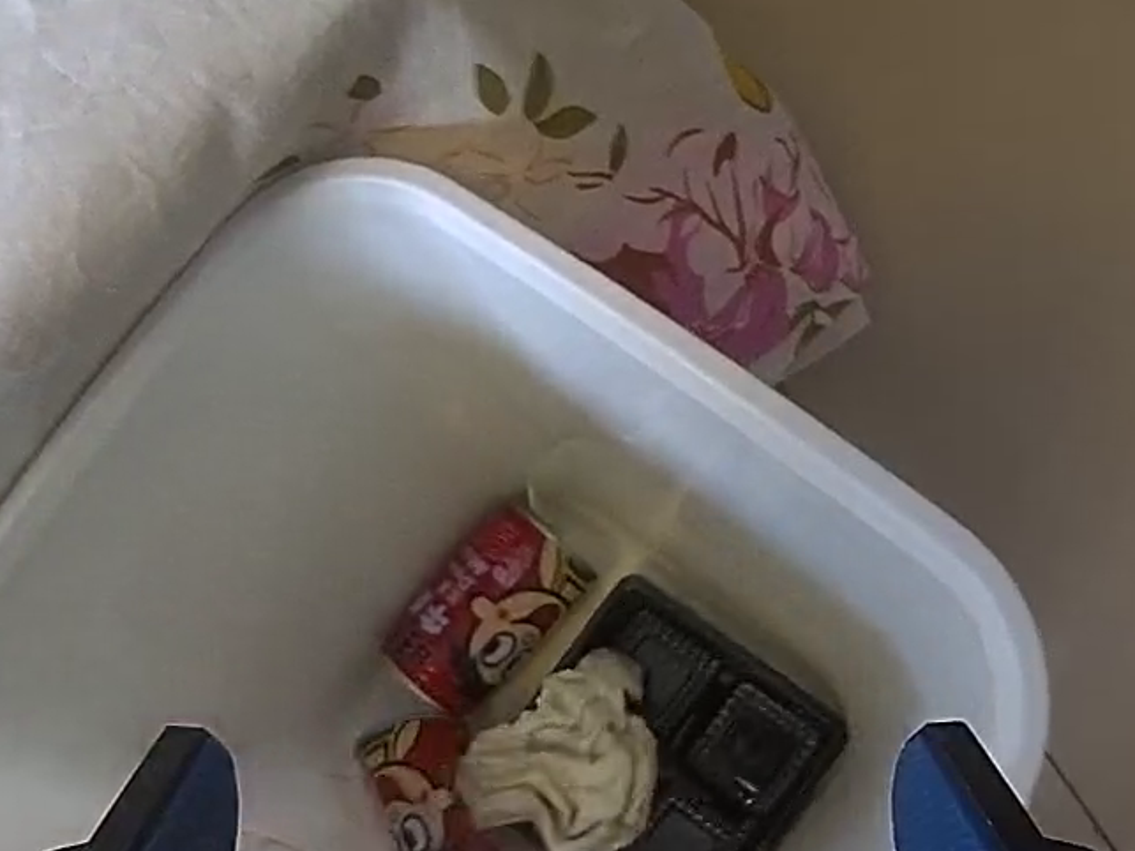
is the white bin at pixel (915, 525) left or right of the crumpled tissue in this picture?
right

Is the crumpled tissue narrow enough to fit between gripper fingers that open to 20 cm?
yep

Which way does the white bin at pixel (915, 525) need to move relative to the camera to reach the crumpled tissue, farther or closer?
farther

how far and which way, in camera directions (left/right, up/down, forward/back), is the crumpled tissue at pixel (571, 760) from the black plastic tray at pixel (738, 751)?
6.7 cm left / 0.1 cm down / 0.5 cm back

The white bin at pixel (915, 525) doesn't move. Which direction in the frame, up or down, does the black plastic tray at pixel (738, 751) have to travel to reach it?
up

